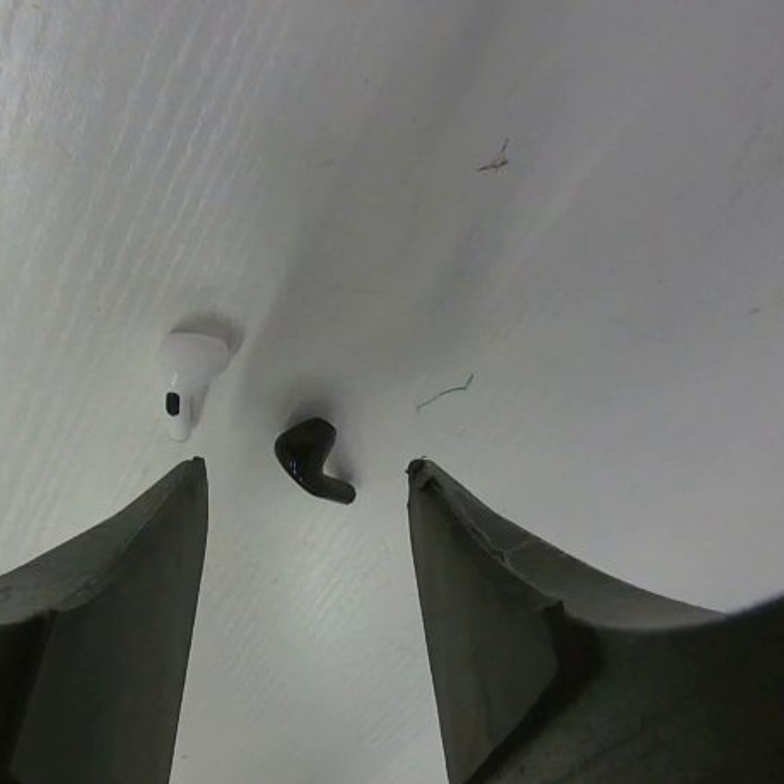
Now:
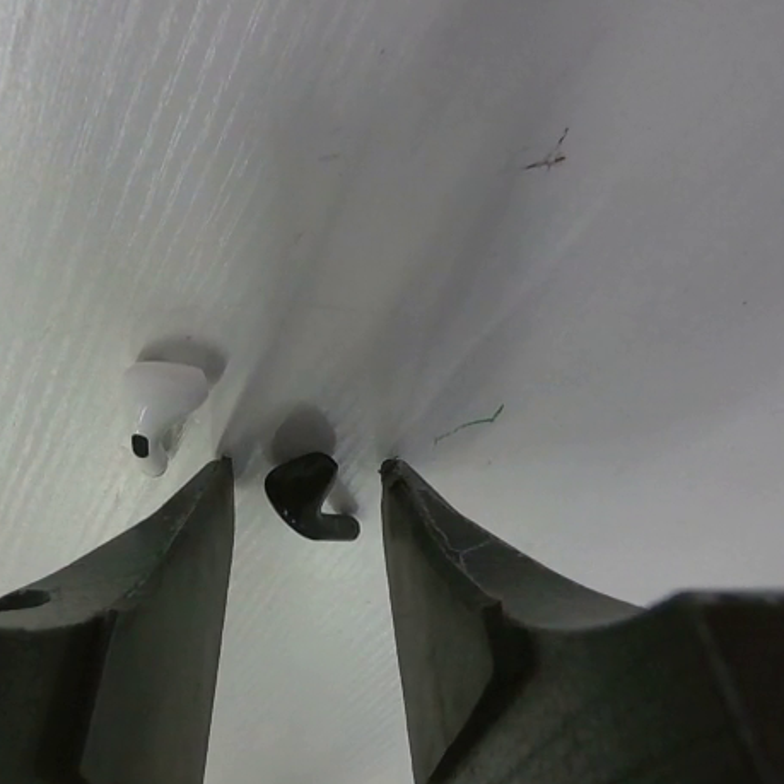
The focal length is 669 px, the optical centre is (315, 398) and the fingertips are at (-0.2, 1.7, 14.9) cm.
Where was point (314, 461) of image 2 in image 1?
[316, 426]
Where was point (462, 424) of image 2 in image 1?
[439, 393]
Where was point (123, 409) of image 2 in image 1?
[157, 377]
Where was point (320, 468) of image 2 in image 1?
[321, 433]
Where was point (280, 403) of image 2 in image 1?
[288, 375]
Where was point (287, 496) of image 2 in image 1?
[293, 456]
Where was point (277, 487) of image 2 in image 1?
[284, 449]
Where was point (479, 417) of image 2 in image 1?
[453, 386]
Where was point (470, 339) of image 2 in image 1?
[443, 316]
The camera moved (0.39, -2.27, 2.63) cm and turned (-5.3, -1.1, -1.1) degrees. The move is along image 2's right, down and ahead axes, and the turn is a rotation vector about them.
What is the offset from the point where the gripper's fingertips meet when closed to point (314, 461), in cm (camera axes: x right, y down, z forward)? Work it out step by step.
Match in image 1: (316, 426)
Lens distortion: small
Corrected for the turn = (316, 426) rotated by (5.3, 1.1, 1.1) degrees = (329, 364)
Shift in y = 364 - 461 = -97 px
Pixels from centre = 364 - 398 = -34 px
Depth = (focal length * move down - pixels from centre * move ahead) / shift = (669 * (-2.27) - (-34) * 2.63) / (-97) = (-1518.63 - (-89.42)) / (-97) = -1429.21 / (-97) = 14.7 cm
Right of the camera = (x - centre x) * depth / focal length = (314 - 315) * 14.7 / 669 = 0.0 cm
Down from the camera = (y - centre y) * depth / focal length = (461 - 398) * 14.7 / 669 = 1.4 cm
From the fingertips = (right, down, depth) - fingertips = (0.0, 1.4, 14.7) - (-0.2, 1.7, 14.9) = (0.2, -0.3, -0.2) cm
Between the fingers? yes
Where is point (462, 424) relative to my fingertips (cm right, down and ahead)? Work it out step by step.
Match in image 1: (439, 393)
Lens distortion: small
Corrected for the turn = (439, 393) rotated by (5.3, 1.1, 1.1) degrees = (454, 333)
Shift in y = 333 - 424 = -91 px
Pixels from centre = 333 - 398 = -65 px
Depth = (focal length * move down - pixels from centre * move ahead) / shift = (669 * (-2.27) - (-65) * 2.63) / (-91) = (-1518.63 - (-170.95)) / (-91) = -1347.68 / (-91) = 14.8 cm
Right of the camera = (x - centre x) * depth / focal length = (462 - 315) * 14.8 / 669 = 3.3 cm
Down from the camera = (y - centre y) * depth / focal length = (424 - 398) * 14.8 / 669 = 0.6 cm
From the fingertips = (right, down, depth) - fingertips = (3.3, 0.6, 14.8) - (-0.2, 1.7, 14.9) = (3.5, -1.1, -0.1) cm
Between the fingers? maybe
